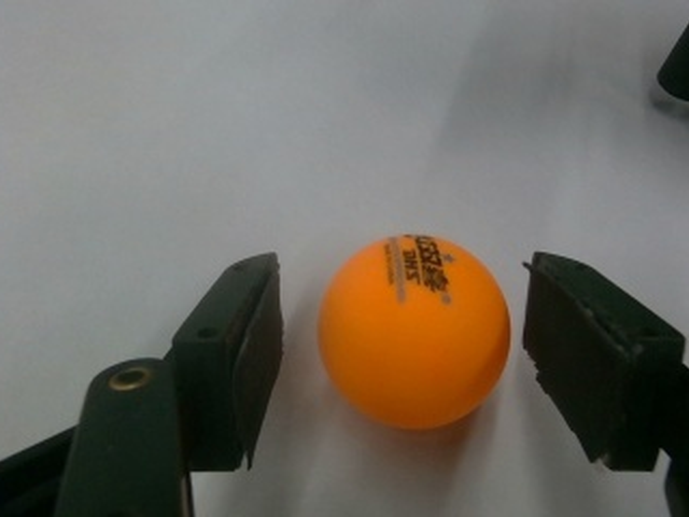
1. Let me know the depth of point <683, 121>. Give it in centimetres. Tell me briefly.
Depth: 19.3 cm.
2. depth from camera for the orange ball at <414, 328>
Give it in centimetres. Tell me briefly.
8.2 cm from the camera.
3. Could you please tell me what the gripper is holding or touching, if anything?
Nothing; its fingers are open
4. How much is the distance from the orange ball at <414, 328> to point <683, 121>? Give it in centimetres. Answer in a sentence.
The distance is about 18.6 cm.
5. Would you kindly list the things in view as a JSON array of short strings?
["orange ball", "black gripper fingers", "white surface", "dark object at the upper right edge"]
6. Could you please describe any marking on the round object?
It has dark printed characters and lettering near its top.
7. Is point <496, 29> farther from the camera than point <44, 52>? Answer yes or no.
yes
